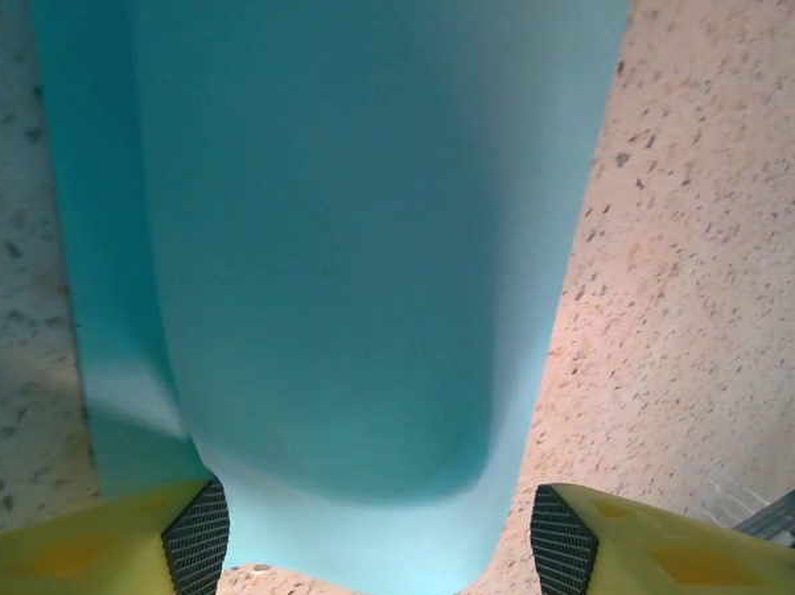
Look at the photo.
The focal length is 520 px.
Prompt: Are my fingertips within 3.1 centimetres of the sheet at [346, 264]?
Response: No

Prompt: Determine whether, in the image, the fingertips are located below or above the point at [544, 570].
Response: Above

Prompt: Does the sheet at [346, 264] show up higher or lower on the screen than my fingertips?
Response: Higher

